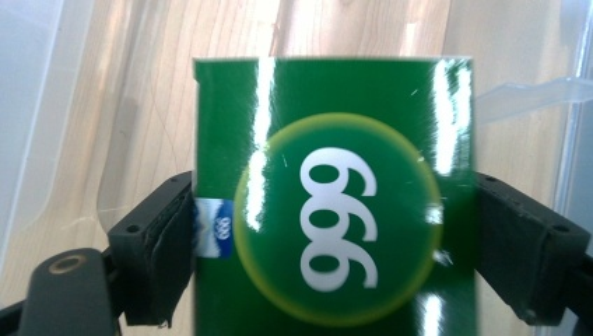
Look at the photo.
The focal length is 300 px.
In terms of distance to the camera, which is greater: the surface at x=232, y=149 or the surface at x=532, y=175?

The surface at x=532, y=175

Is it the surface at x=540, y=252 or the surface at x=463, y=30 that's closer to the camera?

The surface at x=540, y=252

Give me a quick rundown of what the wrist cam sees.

A shiny green box with large white digits sits between two black gripper fingers, filling the middle of the view. Behind it is a light wood-grain surface, with clear plastic pieces that look like container walls on both sides. The image is slightly blurry, with bright reflections on the box.

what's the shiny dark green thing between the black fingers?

A green box

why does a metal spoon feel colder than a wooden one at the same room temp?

Metal conducts heat away from your hand faster than wood does.

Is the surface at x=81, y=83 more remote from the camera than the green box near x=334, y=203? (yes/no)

Yes

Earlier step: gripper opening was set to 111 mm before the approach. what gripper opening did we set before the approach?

111 mm

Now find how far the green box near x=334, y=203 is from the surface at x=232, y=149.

About 1.1 inches

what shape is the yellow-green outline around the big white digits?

A circle

